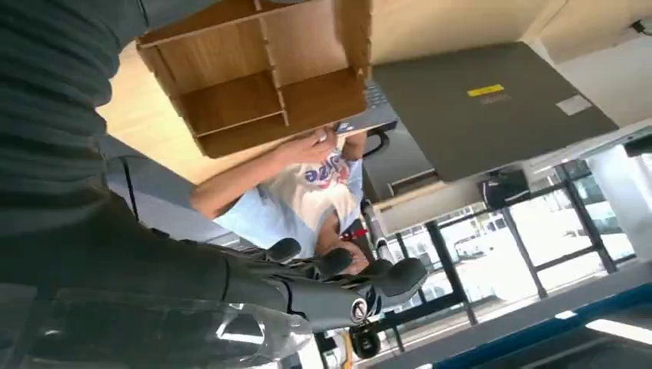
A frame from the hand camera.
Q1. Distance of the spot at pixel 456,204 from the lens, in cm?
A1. 293.5 centimeters.

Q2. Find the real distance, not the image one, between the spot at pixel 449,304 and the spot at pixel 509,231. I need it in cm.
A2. 130.0 centimeters.

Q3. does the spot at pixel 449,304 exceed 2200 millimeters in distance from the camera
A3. Yes.

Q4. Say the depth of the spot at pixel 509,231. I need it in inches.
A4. 180.2 inches.

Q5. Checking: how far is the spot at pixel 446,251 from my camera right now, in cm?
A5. 468.4 centimeters.

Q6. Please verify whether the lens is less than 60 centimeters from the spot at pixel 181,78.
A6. Yes.

